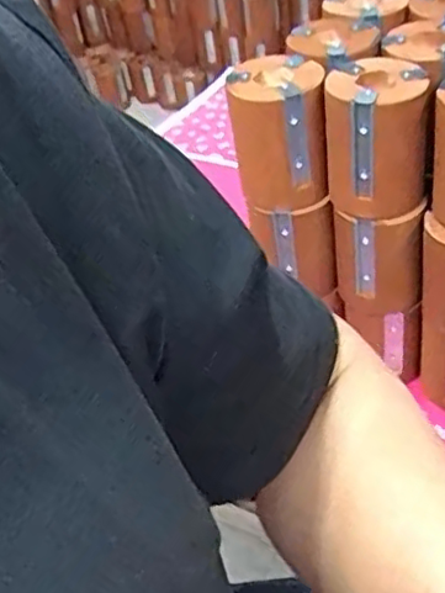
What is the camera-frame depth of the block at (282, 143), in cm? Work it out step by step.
Edge pixels: (274, 55), (277, 211)
True span across the line of sight ≈ 13.0 cm
Span in the image = √((277 - 274)² + (211 - 55)²) = 156 px
Focal length ≈ 740 px
Depth = focal length × true span / span in the image = 740 × 13.0 / 156 = 61.7 cm
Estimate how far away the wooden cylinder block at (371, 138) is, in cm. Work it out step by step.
Edge pixels: (379, 56), (377, 220)
True span across the line of sight ≈ 13.1 cm
Span in the image = √((379 - 377)² + (220 - 56)²) = 164 px
Depth = focal length × true span / span in the image = 740 × 13.1 / 164 = 59.1 cm
